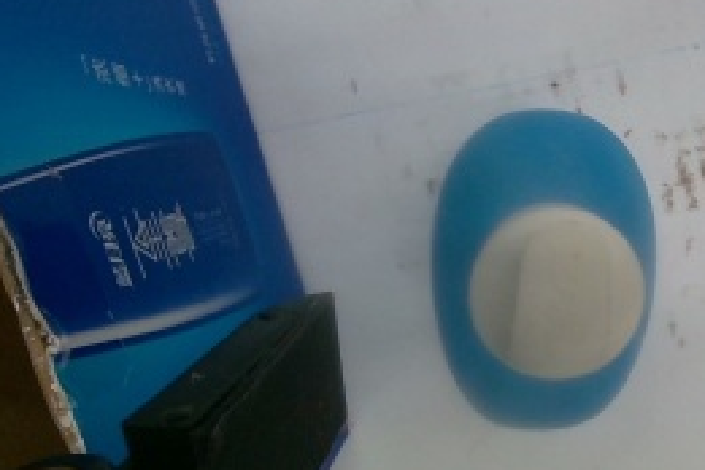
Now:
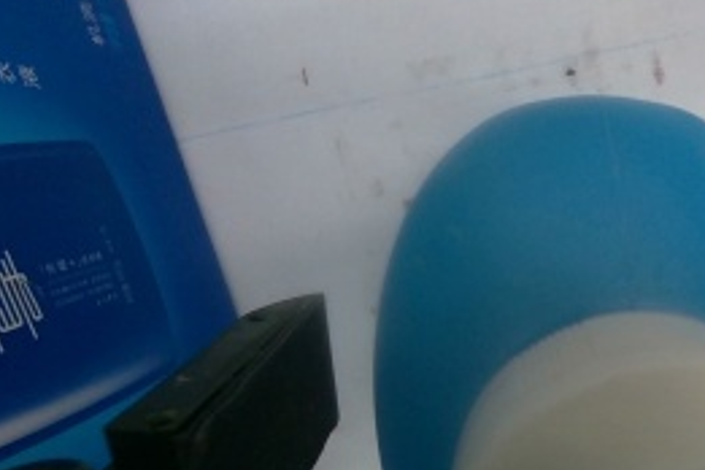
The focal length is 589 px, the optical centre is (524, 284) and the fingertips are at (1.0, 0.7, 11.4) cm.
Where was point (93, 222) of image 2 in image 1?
[214, 189]
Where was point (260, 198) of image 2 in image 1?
[318, 177]
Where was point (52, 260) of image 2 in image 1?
[197, 210]
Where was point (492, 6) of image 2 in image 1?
[496, 35]
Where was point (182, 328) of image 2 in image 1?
[264, 270]
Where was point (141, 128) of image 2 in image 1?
[236, 123]
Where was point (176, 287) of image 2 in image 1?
[261, 240]
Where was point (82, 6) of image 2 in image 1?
[202, 36]
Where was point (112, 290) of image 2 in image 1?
[226, 236]
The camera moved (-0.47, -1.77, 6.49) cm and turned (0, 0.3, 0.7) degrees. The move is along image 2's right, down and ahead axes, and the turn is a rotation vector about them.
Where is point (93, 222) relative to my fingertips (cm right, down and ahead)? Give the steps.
In image 1: (214, 189)
Lens distortion: small
With the camera's turn undone = (214, 189) rotated by (0, -0.3, -0.7) degrees = (209, 193)
Shift in x = 209 - 93 = 116 px
Pixels from centre = 209 - 524 = -315 px
Depth = (focal length * move right - pixels from centre * move ahead) / shift = (589 * (-0.47) - (-315) * 6.49) / 116 = (-276.83 - (-2044.35)) / 116 = 1767.52 / 116 = 15.2 cm
Right of the camera: about -11.3 cm
Down from the camera: about -1.6 cm
Offset = (right, down, depth) - fingertips = (-11.3, -1.6, 15.2) - (1.0, 0.7, 11.4) = (-12.3, -2.3, 3.8) cm
Would the fingertips close on that exact spot? no
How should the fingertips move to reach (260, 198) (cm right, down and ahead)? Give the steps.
In image 1: (318, 177)
Lens distortion: small
With the camera's turn undone = (318, 177) rotated by (0, -0.3, -0.7) degrees = (313, 179)
Shift in x = 313 - 260 = 53 px
Pixels from centre = 313 - 524 = -211 px
Depth = (focal length * move right - pixels from centre * move ahead) / shift = (589 * (-0.47) - (-211) * 6.49) / 53 = (-276.83 - (-1369.39)) / 53 = 1092.56 / 53 = 20.6 cm
Right of the camera = (x - centre x) * depth / focal length = (260 - 524) * 20.6 / 589 = -9.2 cm
Down from the camera = (y - centre y) * depth / focal length = (198 - 284) * 20.6 / 589 = -3.0 cm
Offset = (right, down, depth) - fingertips = (-9.2, -3.0, 20.6) - (1.0, 0.7, 11.4) = (-10.2, -3.7, 9.2) cm
Would the fingertips close on that exact spot? no
